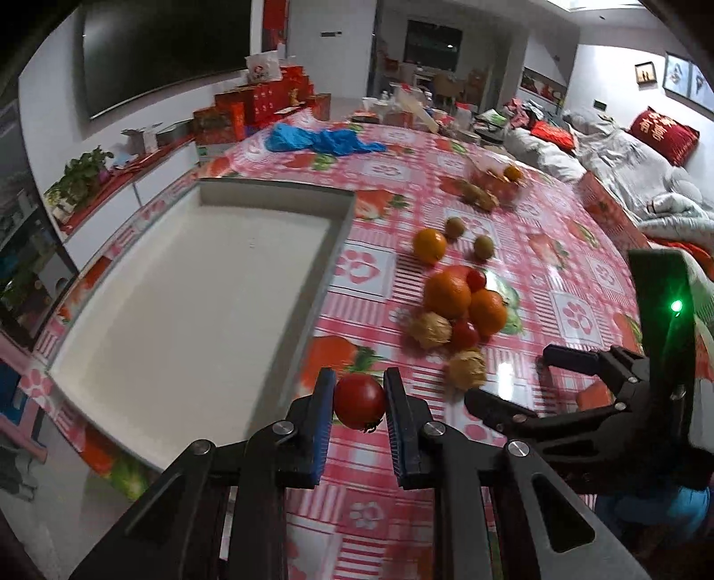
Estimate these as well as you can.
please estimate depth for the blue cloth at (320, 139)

463 mm

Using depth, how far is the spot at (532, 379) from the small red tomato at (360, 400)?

168 mm

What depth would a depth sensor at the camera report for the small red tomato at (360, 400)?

104 mm

